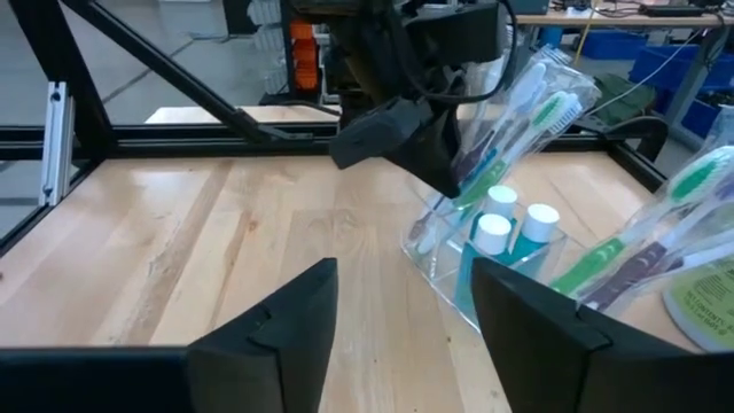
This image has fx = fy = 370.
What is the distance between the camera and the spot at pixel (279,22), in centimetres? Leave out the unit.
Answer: 239.7
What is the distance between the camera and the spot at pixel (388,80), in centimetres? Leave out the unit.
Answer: 25.7
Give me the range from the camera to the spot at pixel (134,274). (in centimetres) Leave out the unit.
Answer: 34.4
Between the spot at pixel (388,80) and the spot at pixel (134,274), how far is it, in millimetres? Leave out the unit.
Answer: 290
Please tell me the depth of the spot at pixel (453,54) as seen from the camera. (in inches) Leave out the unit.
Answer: 9.8
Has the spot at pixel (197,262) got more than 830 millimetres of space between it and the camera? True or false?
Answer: False
